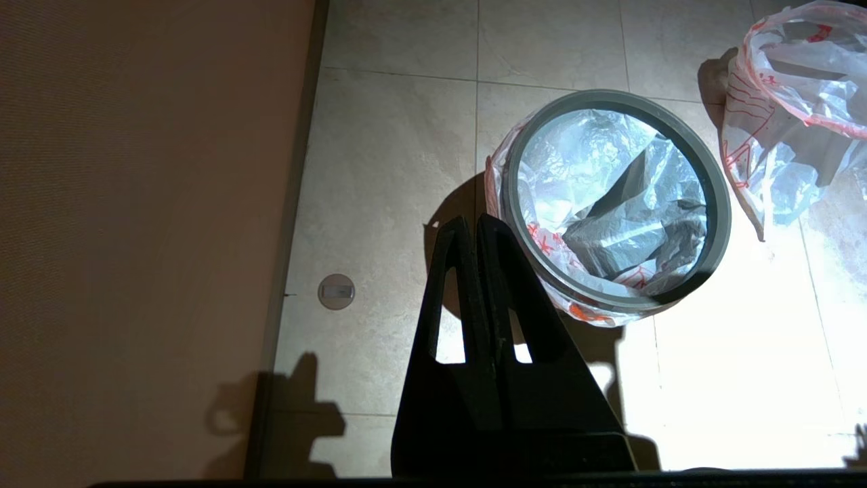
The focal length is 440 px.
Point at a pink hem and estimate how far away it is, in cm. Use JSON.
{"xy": [809, 120], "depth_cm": 69.9}
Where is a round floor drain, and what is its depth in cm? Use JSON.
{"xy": [336, 291], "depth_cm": 70.2}
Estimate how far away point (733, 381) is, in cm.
71.3
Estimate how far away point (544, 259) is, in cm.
42.8
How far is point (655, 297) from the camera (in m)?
0.437
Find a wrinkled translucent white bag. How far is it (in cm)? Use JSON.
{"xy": [590, 156], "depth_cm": 54.0}
